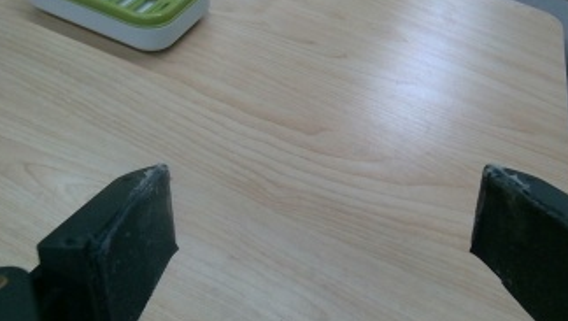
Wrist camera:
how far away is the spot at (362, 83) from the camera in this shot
33.3 cm.

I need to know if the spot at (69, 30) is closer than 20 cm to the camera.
No.

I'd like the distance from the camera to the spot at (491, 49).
39.6 cm.

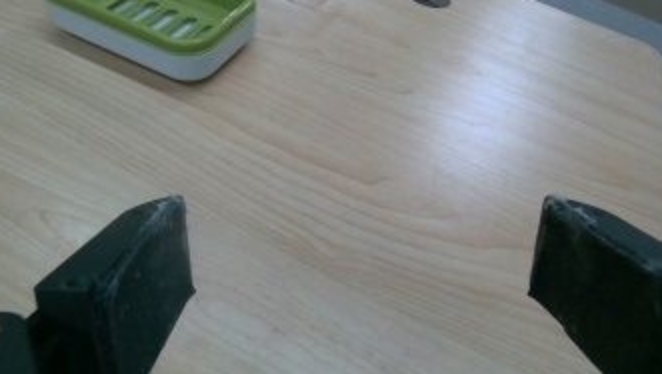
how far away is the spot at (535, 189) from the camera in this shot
30.3 cm.

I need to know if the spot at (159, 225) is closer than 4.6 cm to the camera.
No.

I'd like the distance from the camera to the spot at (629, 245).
7.4 cm.

